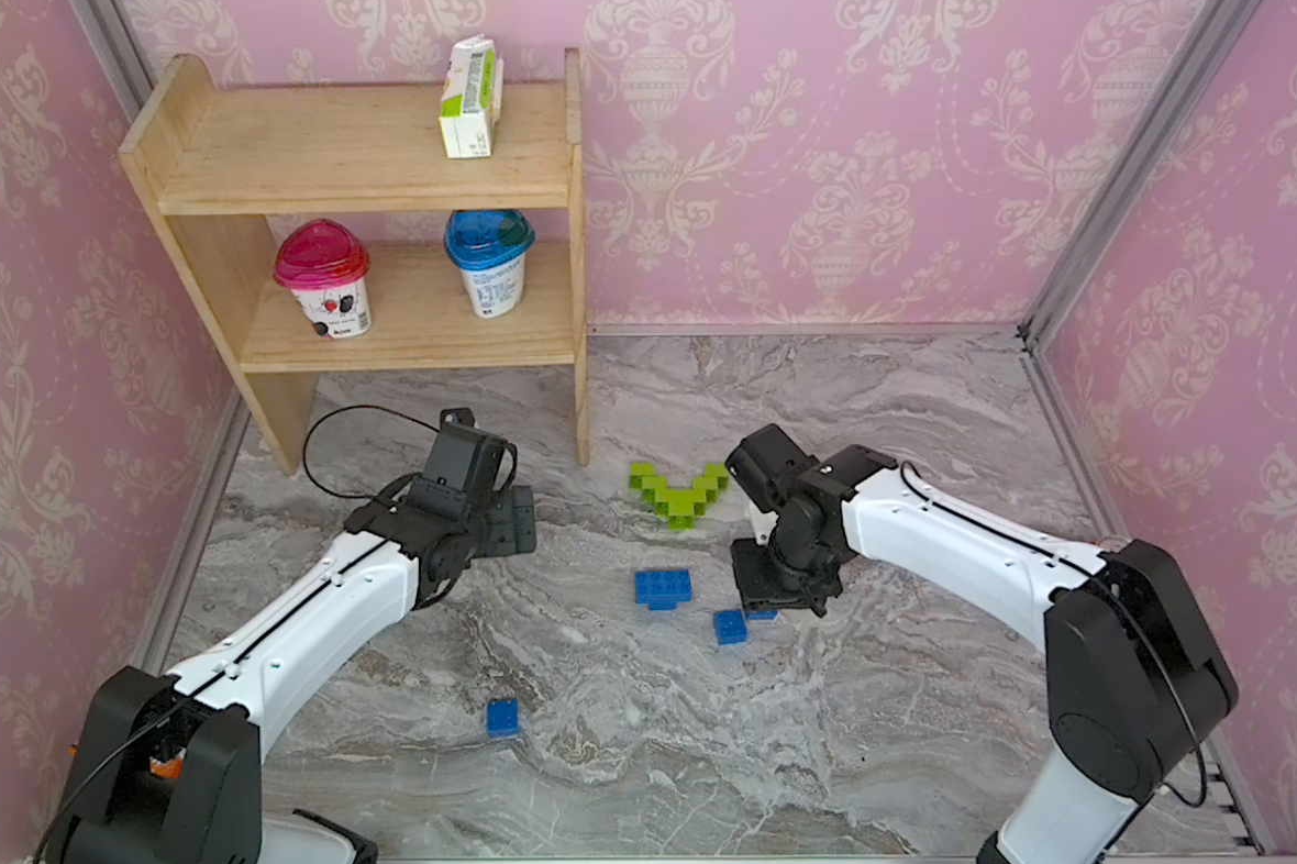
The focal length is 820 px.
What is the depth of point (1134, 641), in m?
0.531
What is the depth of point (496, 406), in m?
1.141
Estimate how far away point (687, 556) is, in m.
0.990
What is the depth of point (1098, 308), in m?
1.129
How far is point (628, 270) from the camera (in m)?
1.176
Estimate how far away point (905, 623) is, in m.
0.932
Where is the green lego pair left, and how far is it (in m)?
(680, 506), 1.002 m
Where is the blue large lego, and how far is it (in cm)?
(655, 589), 92.8 cm
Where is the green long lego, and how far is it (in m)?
(684, 508), 1.001 m
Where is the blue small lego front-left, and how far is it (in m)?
(502, 717), 0.853 m
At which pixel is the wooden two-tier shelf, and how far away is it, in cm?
(207, 198), 73.9 cm
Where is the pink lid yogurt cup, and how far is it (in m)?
(325, 266), 0.845 m
